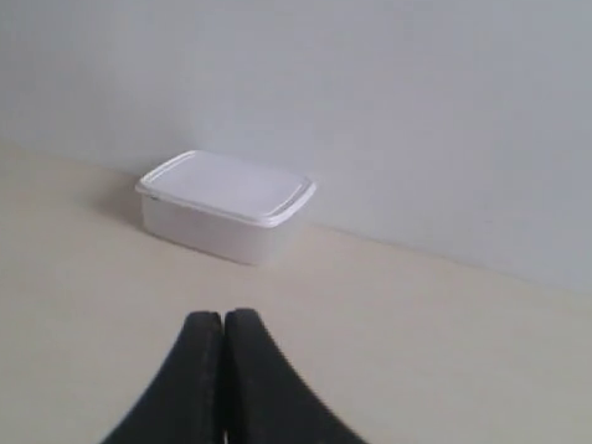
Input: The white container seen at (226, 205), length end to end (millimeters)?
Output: 186 mm
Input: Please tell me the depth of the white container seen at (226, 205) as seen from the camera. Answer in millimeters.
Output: 656 mm
